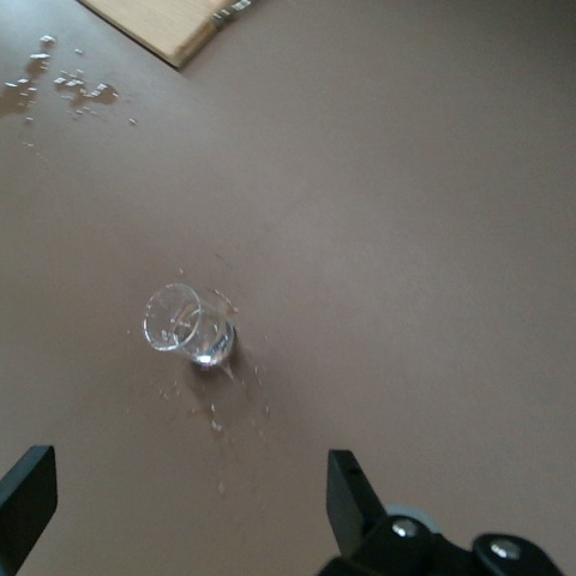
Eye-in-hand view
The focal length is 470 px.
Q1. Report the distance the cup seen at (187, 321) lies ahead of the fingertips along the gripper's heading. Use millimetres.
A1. 217 mm

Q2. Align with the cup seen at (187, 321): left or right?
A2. left

